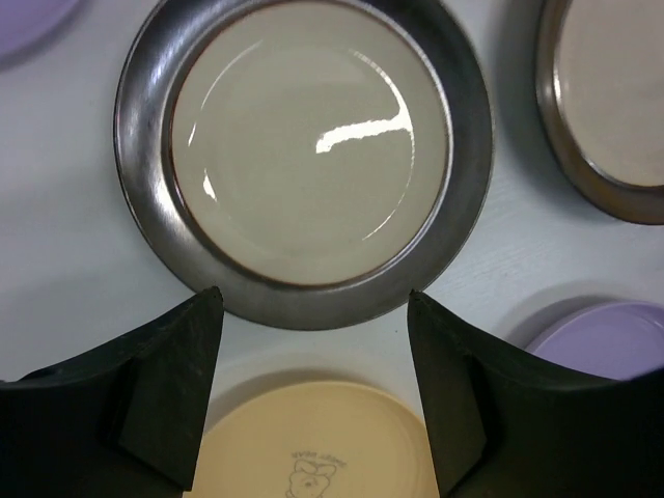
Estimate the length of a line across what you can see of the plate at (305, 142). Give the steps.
Actual span: about 22.4 cm
Edge pixels: (117, 164), (490, 164)
Span in the image = 490 - 117 = 373 px
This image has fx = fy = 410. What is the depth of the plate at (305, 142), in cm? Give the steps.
Depth = focal length * actual span / span in the image = 410 * 22.4 / 373 = 24.6 cm
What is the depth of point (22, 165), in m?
0.23
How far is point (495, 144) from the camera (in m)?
0.28
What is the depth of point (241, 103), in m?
0.25
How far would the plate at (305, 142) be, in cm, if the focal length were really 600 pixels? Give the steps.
Depth = focal length * actual span / span in the image = 600 * 22.4 / 373 = 36.0 cm
